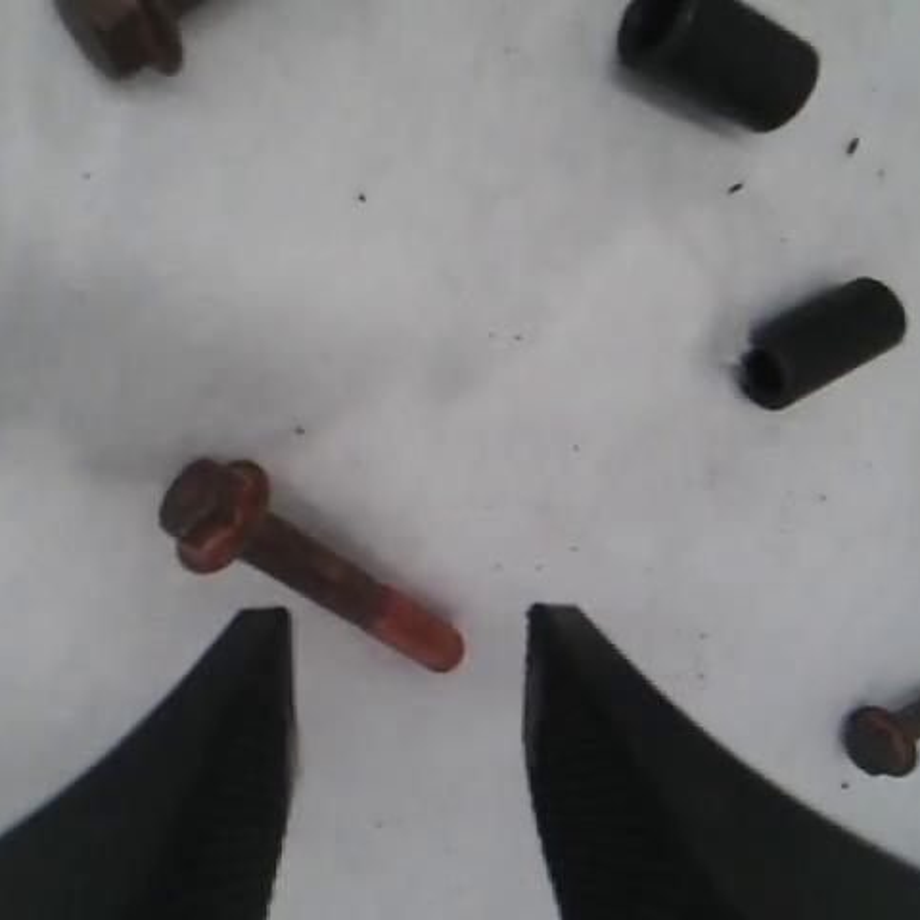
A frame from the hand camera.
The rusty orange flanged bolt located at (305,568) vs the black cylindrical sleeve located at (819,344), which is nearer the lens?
the rusty orange flanged bolt
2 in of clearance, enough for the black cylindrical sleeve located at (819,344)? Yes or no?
yes
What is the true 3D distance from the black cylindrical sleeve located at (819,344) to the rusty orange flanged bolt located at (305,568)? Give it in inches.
~4.6 in
